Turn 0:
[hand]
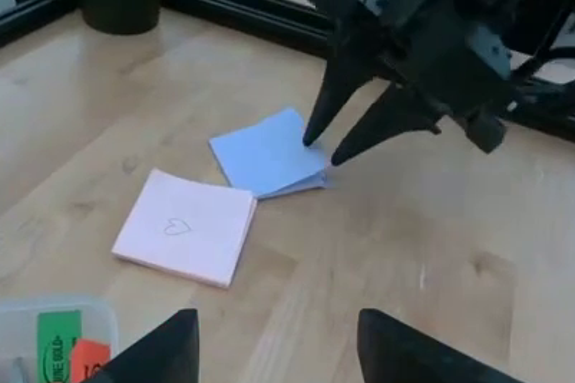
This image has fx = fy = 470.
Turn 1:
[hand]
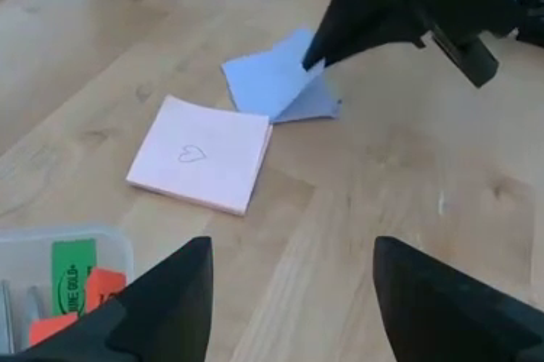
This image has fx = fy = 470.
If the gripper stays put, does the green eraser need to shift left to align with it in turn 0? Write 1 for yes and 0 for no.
0

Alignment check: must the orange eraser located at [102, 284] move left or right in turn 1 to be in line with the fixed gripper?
right

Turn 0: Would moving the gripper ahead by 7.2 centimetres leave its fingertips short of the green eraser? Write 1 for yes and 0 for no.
1

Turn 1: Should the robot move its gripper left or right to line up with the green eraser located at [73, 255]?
left

